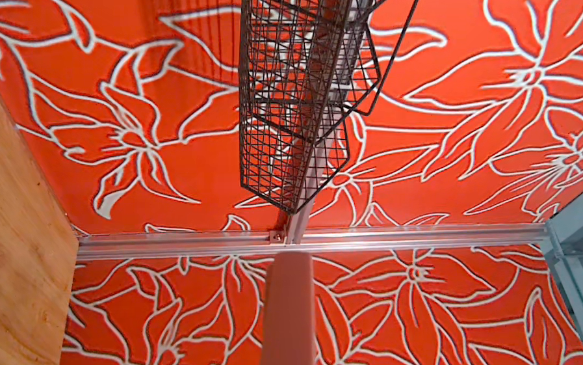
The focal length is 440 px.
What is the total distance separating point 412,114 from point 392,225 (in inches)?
12.41

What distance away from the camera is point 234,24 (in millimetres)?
480

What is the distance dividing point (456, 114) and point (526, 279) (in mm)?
452

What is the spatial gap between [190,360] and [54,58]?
0.497 meters

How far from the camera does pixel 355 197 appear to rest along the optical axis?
786 millimetres

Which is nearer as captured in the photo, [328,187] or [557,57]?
[557,57]

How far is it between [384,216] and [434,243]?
0.139 metres

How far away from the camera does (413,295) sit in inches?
33.72

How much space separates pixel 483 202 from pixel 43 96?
0.754 m

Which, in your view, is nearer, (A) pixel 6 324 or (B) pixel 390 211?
(A) pixel 6 324

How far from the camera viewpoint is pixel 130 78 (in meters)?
0.519

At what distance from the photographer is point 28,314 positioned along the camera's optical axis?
1.742 feet

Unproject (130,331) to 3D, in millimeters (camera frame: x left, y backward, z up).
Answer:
(284, -746, -245)

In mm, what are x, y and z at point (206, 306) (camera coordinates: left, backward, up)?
(157, -790, -214)

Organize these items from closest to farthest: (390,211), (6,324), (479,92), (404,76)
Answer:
(6,324)
(404,76)
(479,92)
(390,211)

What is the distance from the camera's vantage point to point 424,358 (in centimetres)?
79.3

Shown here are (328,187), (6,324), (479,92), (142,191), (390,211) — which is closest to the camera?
(6,324)

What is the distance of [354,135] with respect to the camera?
25.40 inches

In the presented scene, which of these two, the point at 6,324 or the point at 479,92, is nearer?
the point at 6,324

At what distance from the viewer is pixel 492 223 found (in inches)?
36.63

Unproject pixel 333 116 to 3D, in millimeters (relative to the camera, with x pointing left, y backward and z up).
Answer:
(-52, -565, 78)

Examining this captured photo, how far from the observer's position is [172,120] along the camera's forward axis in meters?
0.586

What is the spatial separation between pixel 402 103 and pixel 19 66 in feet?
1.549
